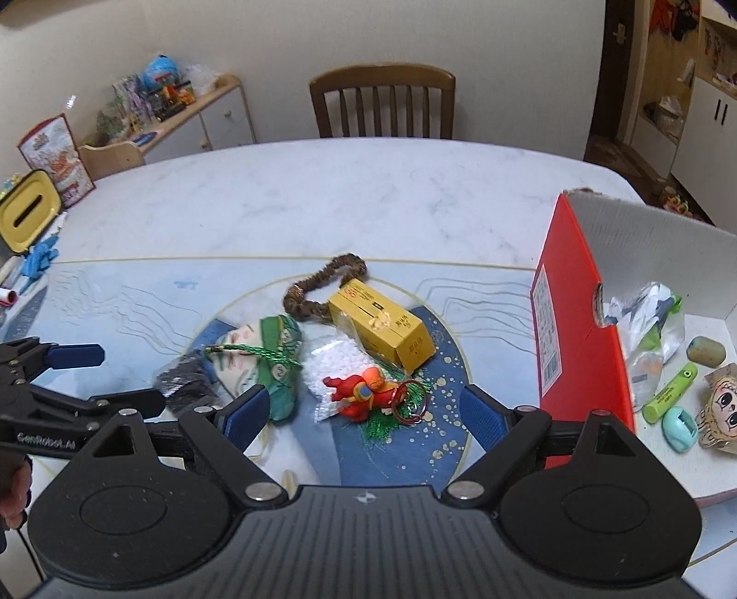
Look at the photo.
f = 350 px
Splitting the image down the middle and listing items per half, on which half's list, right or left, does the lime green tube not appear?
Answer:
left
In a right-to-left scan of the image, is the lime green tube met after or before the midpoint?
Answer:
before
